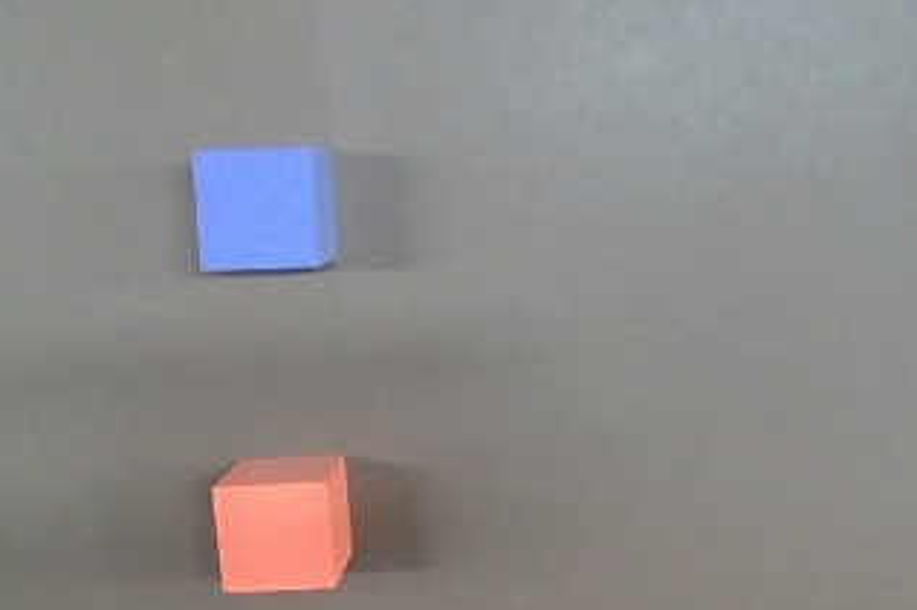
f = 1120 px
### Would a ruler show the orange block at <284, 510> as wider than 40mm? (Y/N)
Y

### What gripper opening do I need for the blue block at <264, 200>? Tell me briefly.
About 66mm, judging by the image.

### What's the range from the camera to the blue block at <264, 200>? Tell me briefly.
Estimated at 558mm.

### Camera distance of the orange block at <284, 510>? Tell me briefly.
Roughly 595mm.

